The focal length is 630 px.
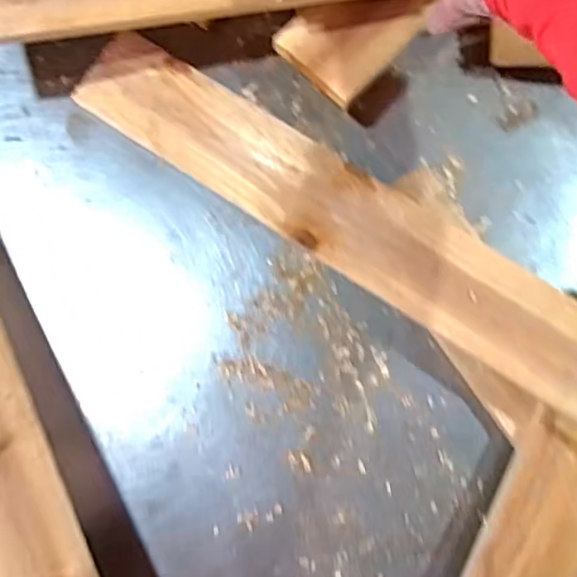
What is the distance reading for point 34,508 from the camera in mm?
448

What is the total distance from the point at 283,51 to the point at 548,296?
283mm

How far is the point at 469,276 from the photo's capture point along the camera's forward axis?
48.6cm

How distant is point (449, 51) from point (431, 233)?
7.05 inches

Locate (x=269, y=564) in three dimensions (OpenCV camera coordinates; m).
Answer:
(-0.015, 0.225, 0.514)

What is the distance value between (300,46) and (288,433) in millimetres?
313

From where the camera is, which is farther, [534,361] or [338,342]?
[338,342]

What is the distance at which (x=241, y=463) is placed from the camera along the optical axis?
1.718ft

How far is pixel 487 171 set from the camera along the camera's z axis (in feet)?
1.795

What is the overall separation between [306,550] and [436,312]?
0.222 meters

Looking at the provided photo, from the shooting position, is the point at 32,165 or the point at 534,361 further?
the point at 32,165

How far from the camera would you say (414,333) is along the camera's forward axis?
20.70 inches

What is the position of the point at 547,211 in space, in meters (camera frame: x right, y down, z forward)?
(0.222, -0.066, 0.535)

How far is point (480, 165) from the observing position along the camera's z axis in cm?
54.7

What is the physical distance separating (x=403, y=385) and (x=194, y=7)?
34.3 centimetres

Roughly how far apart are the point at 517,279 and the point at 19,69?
463mm

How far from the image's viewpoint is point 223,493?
0.522 meters

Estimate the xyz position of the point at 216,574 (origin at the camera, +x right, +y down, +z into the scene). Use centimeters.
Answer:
(-5.8, 23.1, 51.3)

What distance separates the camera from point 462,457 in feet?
1.710

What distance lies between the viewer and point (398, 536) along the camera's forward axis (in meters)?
0.515

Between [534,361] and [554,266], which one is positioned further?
[554,266]
